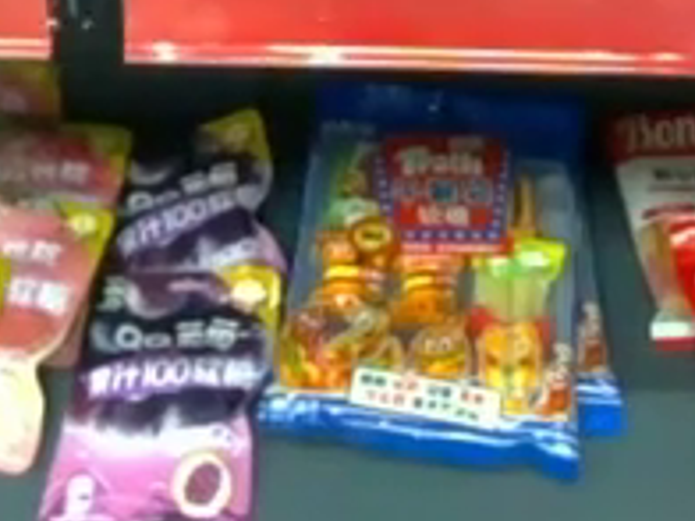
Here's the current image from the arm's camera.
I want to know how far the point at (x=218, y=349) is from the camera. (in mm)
582 mm.
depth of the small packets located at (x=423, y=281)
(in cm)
57.2 cm.
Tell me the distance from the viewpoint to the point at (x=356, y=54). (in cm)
26.3 cm.
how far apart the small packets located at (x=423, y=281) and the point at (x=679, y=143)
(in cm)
17.7 cm.
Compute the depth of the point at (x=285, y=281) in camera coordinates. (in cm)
59.5 cm.
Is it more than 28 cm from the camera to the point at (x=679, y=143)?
Yes.
